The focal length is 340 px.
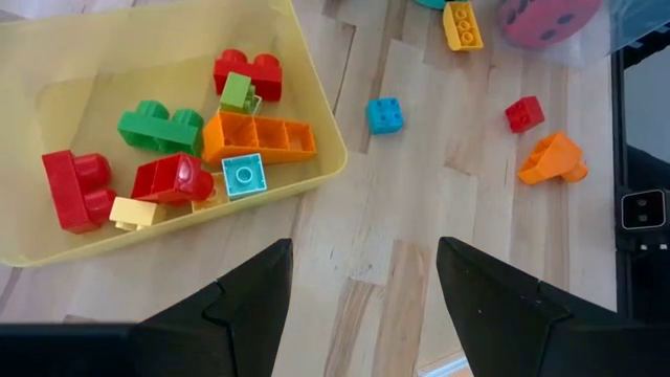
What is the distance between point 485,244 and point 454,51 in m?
0.24

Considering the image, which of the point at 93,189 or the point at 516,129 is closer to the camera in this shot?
the point at 93,189

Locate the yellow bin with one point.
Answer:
(157,42)

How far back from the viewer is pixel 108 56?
0.32 meters

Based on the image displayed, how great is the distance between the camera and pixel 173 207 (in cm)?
29.4

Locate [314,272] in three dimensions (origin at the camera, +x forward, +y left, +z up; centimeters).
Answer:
(32.4, 2.2, -7.8)

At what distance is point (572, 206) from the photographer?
40.4 cm

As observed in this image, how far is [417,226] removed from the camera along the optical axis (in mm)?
357

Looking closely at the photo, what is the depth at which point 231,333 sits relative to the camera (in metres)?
0.06

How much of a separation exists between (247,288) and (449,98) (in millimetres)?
390

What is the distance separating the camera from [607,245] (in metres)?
0.40

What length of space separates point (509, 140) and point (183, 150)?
0.36 m

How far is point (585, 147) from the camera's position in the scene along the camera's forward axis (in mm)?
430

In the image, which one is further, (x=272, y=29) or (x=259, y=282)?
(x=272, y=29)

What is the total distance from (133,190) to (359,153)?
0.704 ft

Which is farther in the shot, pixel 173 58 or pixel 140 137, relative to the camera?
pixel 173 58

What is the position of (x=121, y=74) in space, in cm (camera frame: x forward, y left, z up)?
(33.1, 21.3, 11.5)

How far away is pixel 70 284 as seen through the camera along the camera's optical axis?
0.28 meters
